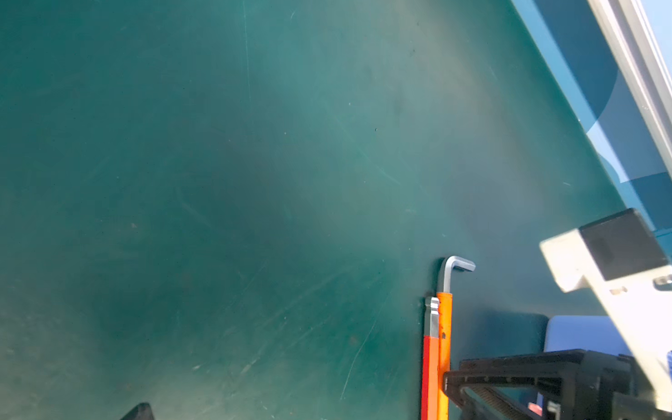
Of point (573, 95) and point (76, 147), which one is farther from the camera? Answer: point (573, 95)
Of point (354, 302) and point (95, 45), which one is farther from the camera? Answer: point (354, 302)
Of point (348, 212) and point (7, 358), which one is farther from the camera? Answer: point (348, 212)
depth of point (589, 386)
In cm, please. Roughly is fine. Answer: 15
